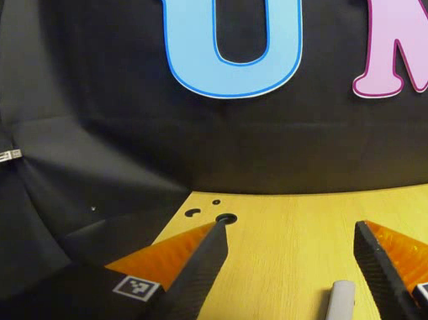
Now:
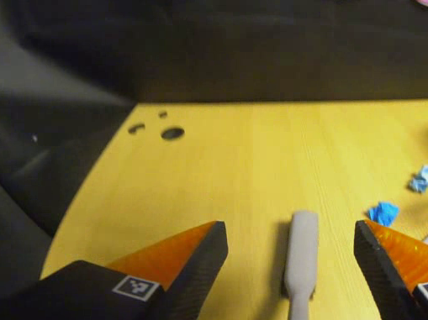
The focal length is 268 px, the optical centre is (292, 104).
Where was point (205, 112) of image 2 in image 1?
[256, 202]
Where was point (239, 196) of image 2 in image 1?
[286, 269]
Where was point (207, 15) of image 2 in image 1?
[258, 120]
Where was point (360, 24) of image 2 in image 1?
[392, 121]
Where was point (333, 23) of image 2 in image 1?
[368, 122]
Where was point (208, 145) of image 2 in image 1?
[259, 229]
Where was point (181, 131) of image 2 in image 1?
[233, 217]
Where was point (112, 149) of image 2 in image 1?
[169, 227]
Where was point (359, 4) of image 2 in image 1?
[390, 103]
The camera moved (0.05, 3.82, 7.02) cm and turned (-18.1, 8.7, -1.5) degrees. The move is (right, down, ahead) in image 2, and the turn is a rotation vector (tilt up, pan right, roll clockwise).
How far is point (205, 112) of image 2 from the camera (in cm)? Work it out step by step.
Same point in image 1: (256, 202)
Lens distortion: too large to triangulate
Depth ≈ 55.4 cm
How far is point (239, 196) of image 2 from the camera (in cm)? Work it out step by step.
Same point in image 1: (286, 269)
Lens distortion: too large to triangulate
Depth ≈ 38.6 cm
